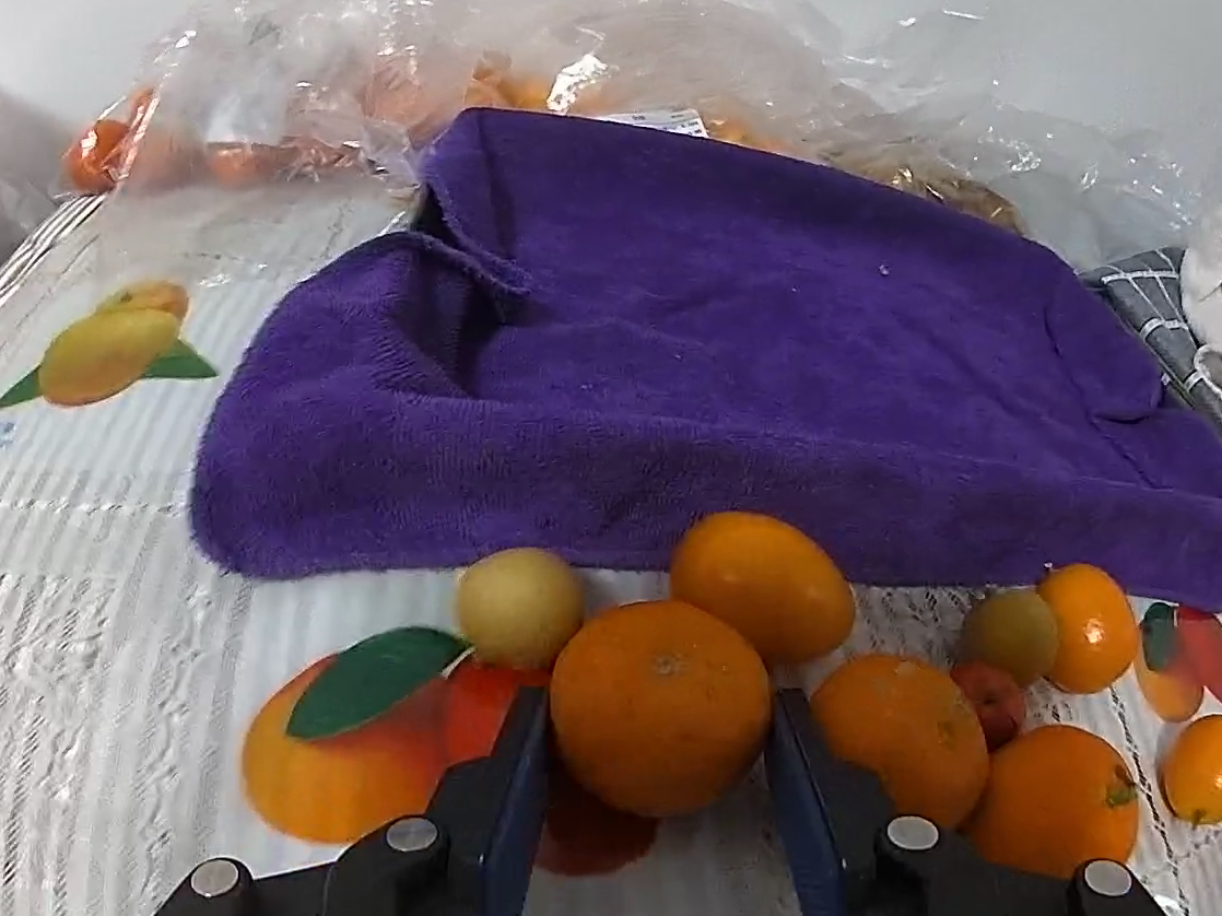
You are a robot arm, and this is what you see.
To pick up the larger-looking orange located at (660, 702), how wide is it across? (Unit: m) Answer in JSON.
Answer:
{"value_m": 0.037}
What's the 3D distance the larger-looking orange located at (660, 702) to the purple cloth located at (618, 337)? (Unit: m) Answer in JSON.
Answer:
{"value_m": 0.133}
which one is more distant the purple cloth or the larger-looking orange located at (660, 702)
Answer in JSON.
Answer:
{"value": "purple cloth"}
